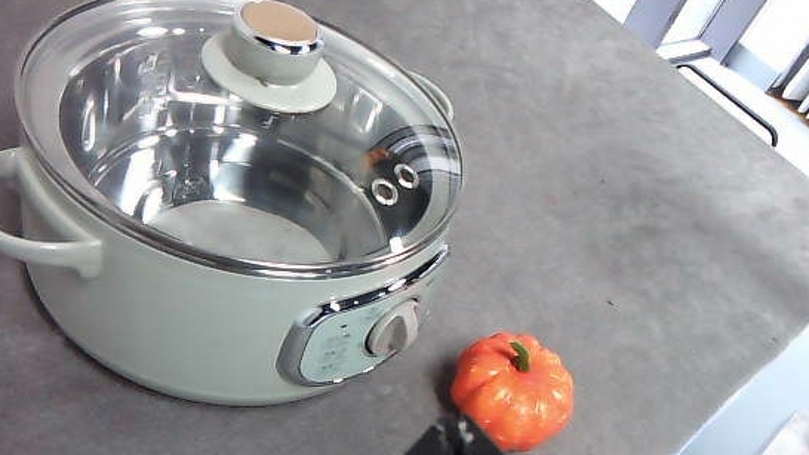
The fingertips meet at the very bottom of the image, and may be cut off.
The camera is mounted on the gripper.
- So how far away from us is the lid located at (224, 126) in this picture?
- About 46.2 cm from the camera.
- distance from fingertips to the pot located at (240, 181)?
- 41.5 cm in a straight line.
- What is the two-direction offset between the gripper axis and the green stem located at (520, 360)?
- The alignment correction needed for the green stem located at (520, 360) in the gripper's frame is 4.4 cm right and 12.1 cm down.
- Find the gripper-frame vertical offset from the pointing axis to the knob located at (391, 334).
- The gripper's vertical error to the knob located at (391, 334), expressed in its own frame, is 8.1 cm down.
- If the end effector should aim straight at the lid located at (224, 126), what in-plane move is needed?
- 15.7 cm left and 2.2 cm up should do it.
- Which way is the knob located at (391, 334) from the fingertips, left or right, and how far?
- Just about 3.6 cm left.
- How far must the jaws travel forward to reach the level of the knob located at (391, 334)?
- Around 24.0 cm to go.
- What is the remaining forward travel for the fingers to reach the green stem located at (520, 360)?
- 28.8 cm forward.
